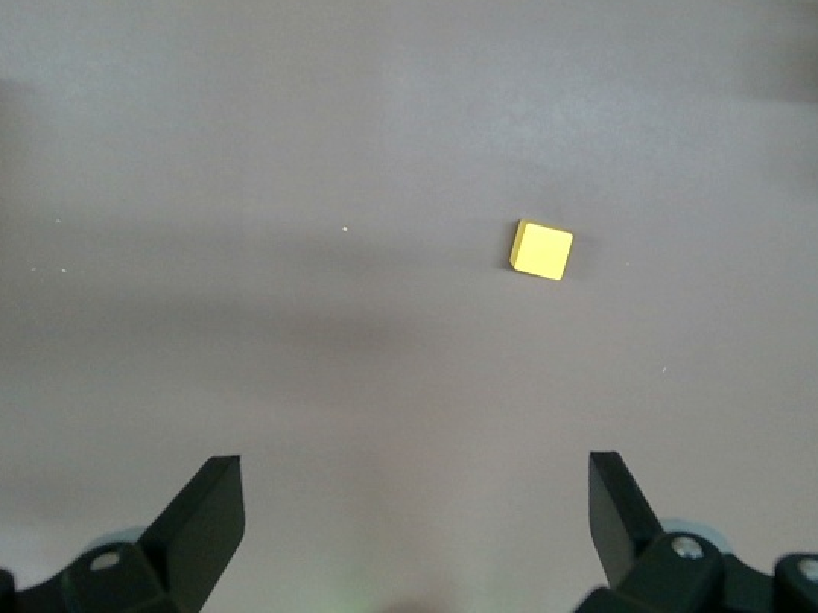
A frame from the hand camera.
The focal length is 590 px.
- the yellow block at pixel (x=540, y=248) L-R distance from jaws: right by 10 cm
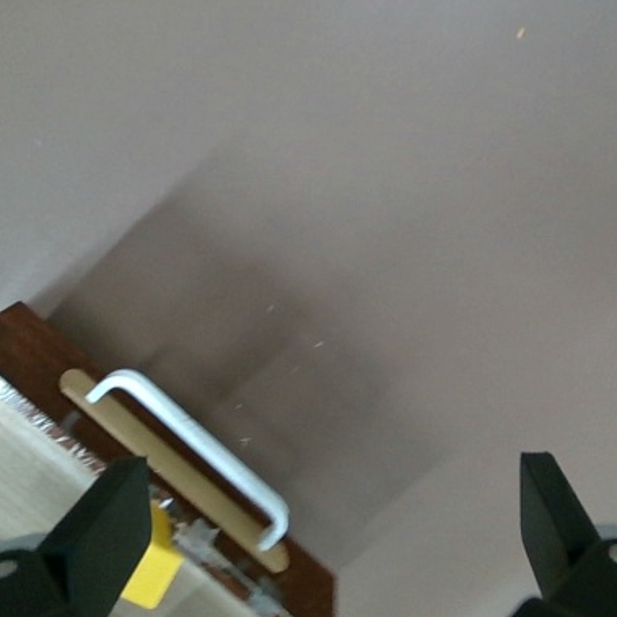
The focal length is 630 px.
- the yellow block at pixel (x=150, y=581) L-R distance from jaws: left by 14 cm
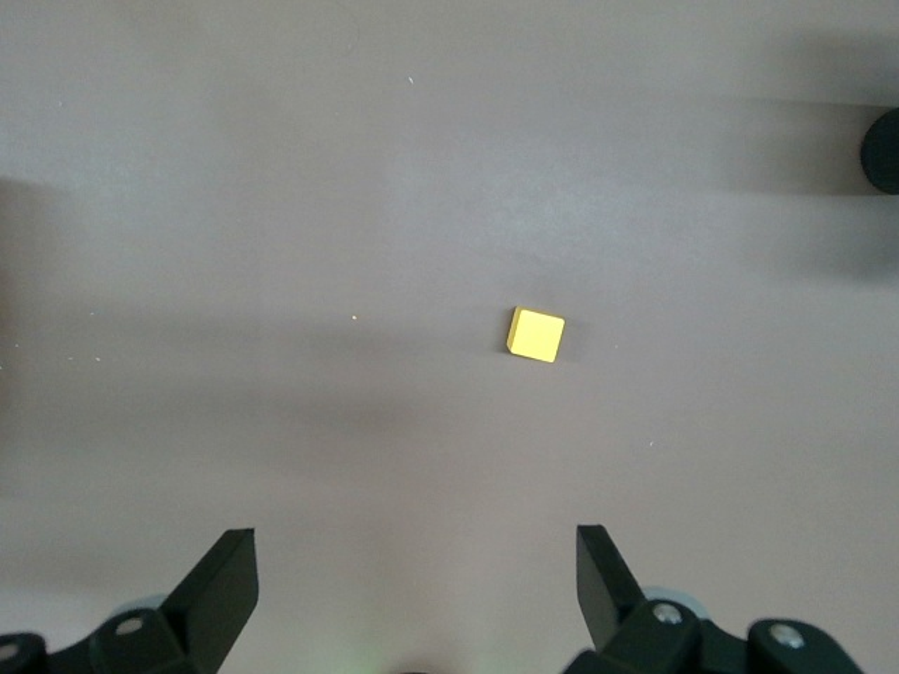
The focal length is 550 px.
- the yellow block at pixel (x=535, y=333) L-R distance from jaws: right by 10 cm
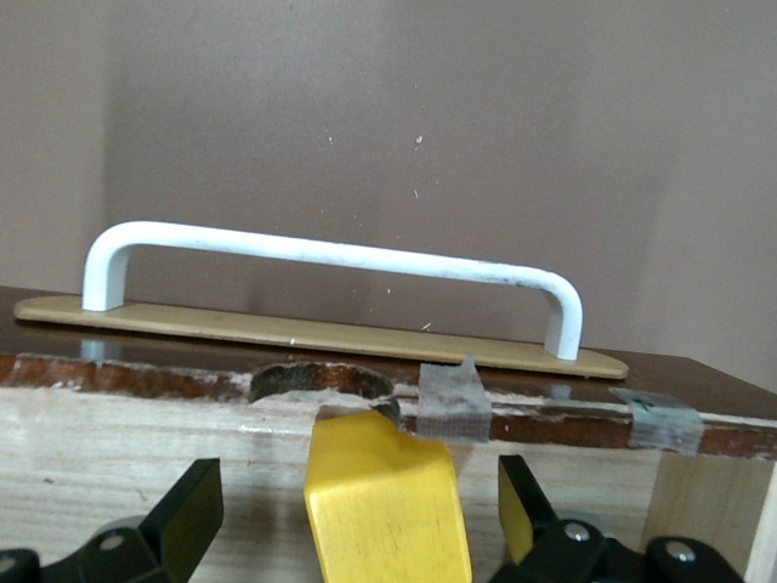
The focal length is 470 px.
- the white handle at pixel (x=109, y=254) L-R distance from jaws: left by 8 cm
